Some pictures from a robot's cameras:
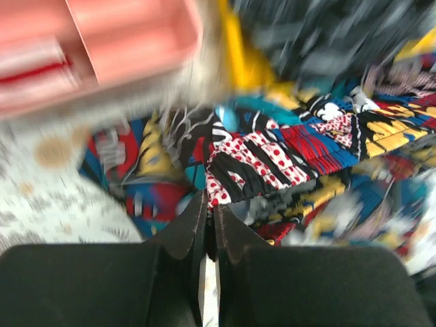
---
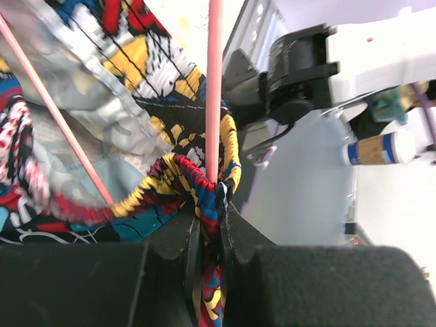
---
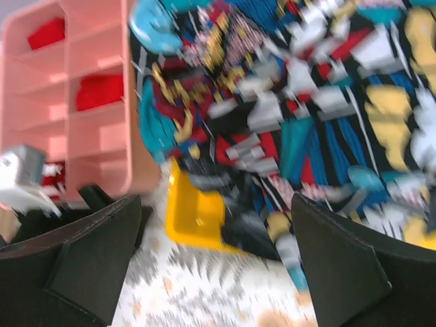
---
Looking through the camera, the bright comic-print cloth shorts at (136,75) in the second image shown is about 19 centimetres away.
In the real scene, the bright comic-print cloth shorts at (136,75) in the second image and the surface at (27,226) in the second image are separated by 13 centimetres, point to point.
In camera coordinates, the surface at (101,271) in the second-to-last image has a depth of 3 centimetres.
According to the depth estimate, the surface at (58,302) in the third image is 7 centimetres from the camera.
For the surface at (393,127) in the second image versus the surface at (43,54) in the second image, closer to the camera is the surface at (43,54) in the second image.
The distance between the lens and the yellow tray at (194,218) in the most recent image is 35 centimetres.
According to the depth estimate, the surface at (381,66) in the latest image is 20 centimetres from the camera.
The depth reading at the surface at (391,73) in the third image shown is 20 centimetres.
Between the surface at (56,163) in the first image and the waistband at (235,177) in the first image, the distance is 27 centimetres.
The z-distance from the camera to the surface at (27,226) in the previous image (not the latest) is 18 centimetres.
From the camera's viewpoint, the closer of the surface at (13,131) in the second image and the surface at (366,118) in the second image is the surface at (13,131) in the second image.
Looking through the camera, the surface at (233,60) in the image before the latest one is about 40 centimetres away.
